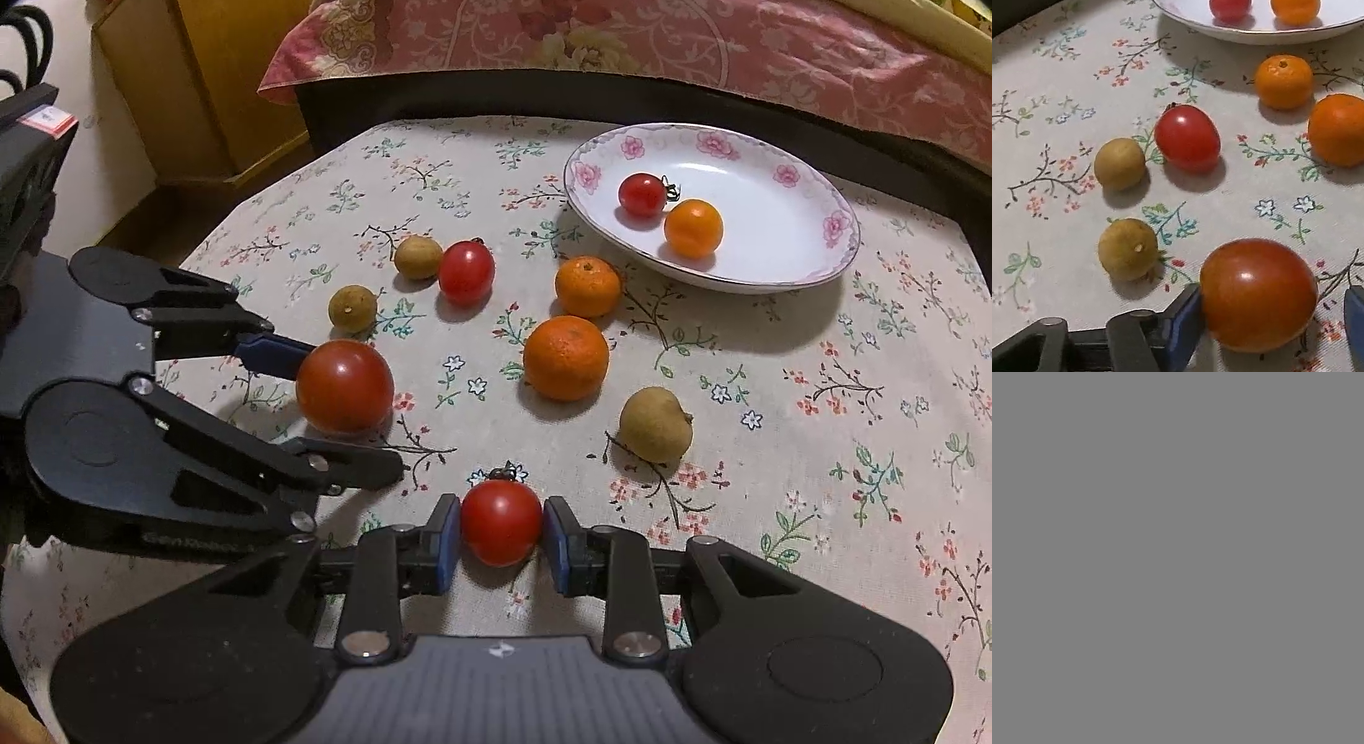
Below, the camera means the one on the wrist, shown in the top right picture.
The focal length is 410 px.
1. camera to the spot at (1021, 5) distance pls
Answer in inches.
13.3 in
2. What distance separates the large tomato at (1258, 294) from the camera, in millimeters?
127 mm
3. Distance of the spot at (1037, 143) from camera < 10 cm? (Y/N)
N
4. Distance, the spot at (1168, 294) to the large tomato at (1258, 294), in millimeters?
59 mm
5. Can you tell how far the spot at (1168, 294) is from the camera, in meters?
0.176 m
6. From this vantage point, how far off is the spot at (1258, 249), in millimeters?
137 mm
